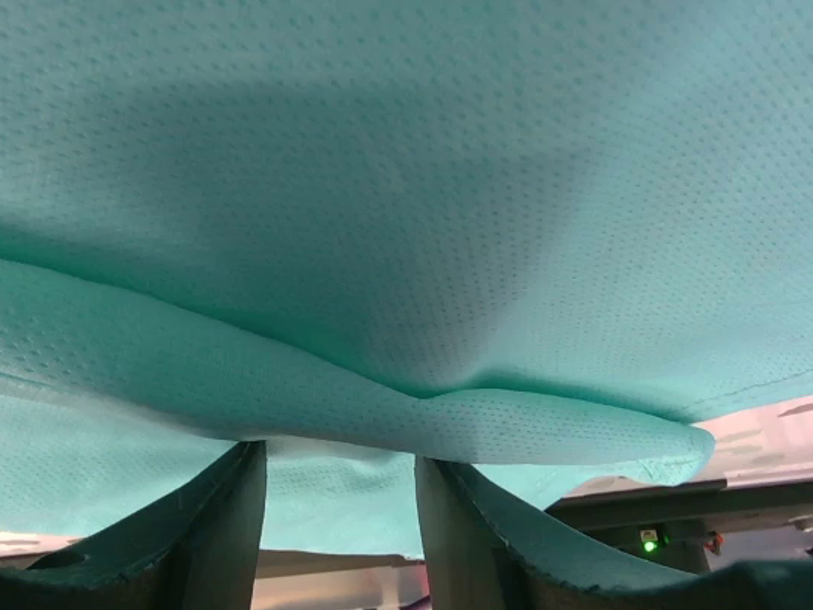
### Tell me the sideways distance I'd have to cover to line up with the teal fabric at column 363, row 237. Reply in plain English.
4 millimeters to the right.

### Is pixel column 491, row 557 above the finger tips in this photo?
No.

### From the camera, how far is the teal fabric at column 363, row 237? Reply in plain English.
The teal fabric at column 363, row 237 sits about 88 millimeters away.

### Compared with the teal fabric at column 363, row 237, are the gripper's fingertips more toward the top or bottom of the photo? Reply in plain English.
The gripper's fingertips are nearer the bottom of the photo than the teal fabric at column 363, row 237.

